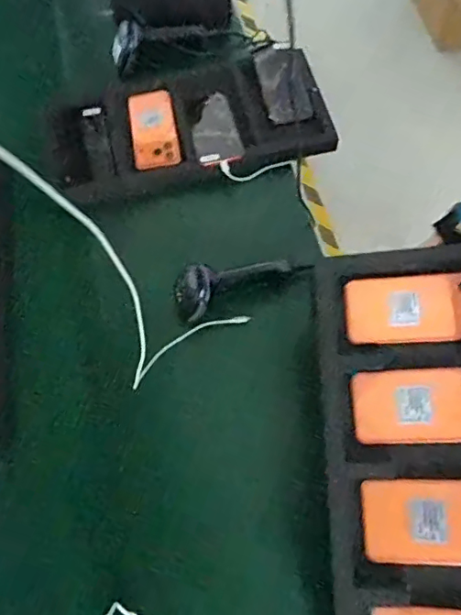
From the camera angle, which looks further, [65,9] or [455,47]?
[455,47]

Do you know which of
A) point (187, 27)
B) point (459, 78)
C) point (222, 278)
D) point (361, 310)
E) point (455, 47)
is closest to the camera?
point (361, 310)

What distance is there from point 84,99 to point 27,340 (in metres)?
0.446

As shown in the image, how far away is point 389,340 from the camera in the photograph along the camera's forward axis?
1.927ft

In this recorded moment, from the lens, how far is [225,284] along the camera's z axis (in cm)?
76.0

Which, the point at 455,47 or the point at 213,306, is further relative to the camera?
the point at 455,47

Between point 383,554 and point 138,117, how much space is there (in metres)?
0.771

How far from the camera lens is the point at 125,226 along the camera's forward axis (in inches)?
34.06

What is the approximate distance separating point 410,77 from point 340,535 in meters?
2.235

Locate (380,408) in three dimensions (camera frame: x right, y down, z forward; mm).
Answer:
(161, 108, 561)

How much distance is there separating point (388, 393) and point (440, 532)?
14.1 centimetres

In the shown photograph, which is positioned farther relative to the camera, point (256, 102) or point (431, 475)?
point (256, 102)

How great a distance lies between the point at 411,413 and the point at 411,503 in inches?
3.52

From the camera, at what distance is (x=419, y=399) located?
1.816 ft

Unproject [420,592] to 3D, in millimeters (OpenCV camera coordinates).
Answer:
(179, 269, 494)

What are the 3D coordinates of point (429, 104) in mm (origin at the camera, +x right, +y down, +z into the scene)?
(879, -896, 2317)

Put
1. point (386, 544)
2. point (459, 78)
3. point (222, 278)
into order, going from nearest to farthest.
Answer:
point (386, 544) → point (222, 278) → point (459, 78)

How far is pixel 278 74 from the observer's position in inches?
36.70

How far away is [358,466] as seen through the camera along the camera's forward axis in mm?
548

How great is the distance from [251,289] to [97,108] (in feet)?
1.468

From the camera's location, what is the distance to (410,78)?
2.275 m

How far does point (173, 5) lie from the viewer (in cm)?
97.5

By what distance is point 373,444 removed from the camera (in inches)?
21.82
